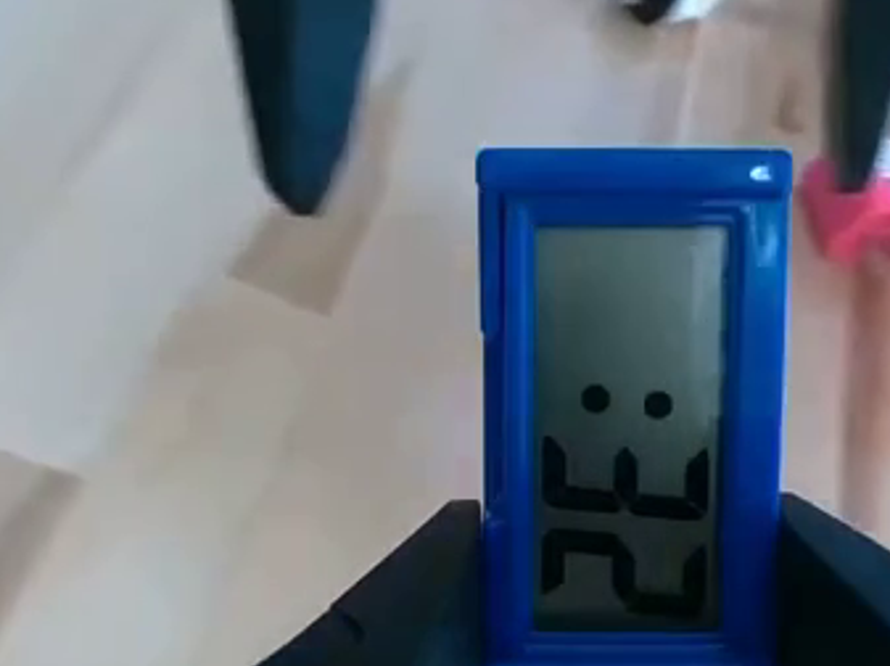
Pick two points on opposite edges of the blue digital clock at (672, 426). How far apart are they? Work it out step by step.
Real size ~ 3.3 cm
Edges: (484, 426), (780, 426)
Size in the image = 780 - 484 = 296 px
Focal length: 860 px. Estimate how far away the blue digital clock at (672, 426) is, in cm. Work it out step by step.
Depth = focal length * real size / size in the image = 860 * 3.3 / 296 = 9.6 cm
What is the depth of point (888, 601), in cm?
7.5
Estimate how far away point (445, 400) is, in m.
0.261
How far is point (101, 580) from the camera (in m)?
0.207
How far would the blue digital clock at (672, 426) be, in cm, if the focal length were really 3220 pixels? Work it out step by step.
Depth = focal length * real size / size in the image = 3220 * 3.3 / 296 = 35.9 cm
